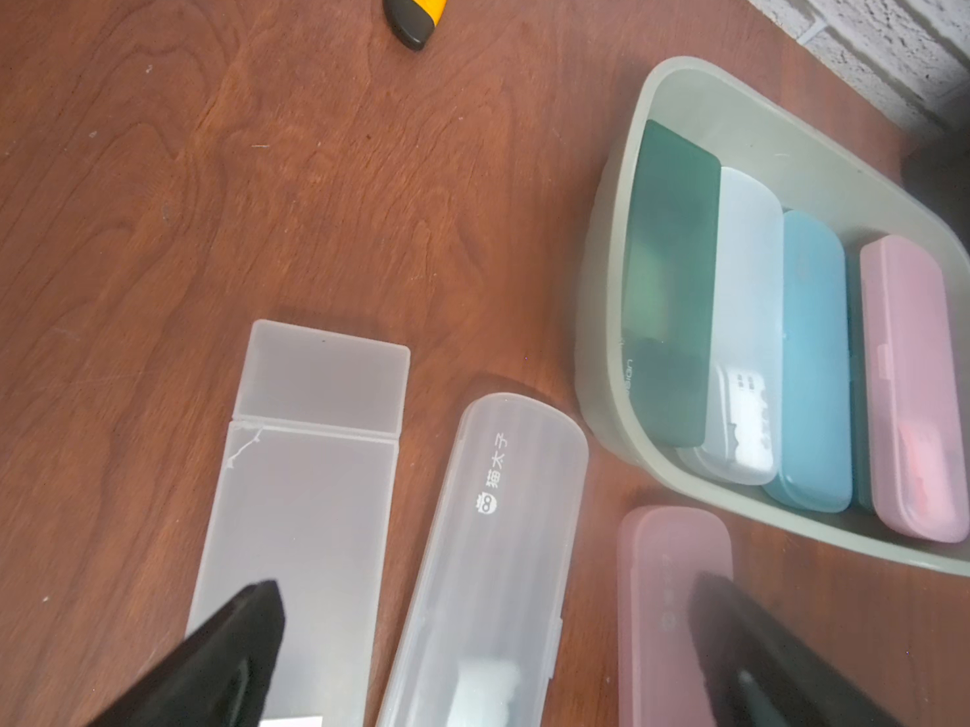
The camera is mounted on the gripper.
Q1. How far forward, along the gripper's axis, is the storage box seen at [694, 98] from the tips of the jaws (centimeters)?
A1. 27.5 cm

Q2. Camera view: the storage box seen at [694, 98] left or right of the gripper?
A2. right

